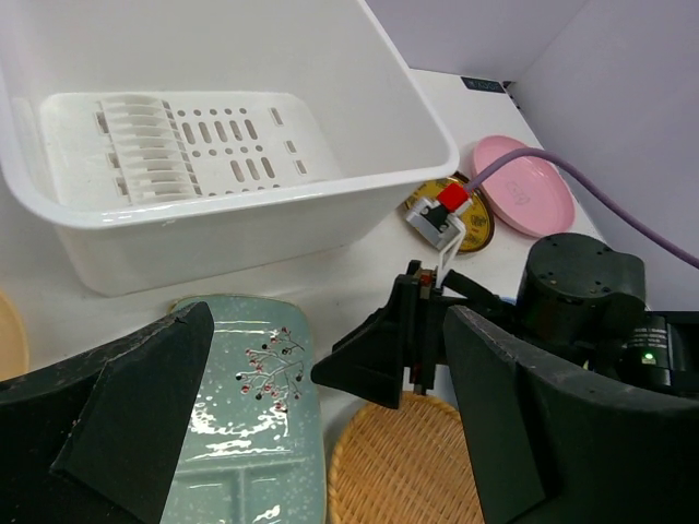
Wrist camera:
fingertips → the woven tan plate at pixel (401,464):
0.301m
fingertips → the pale green divided plate at pixel (251,466):
0.264m
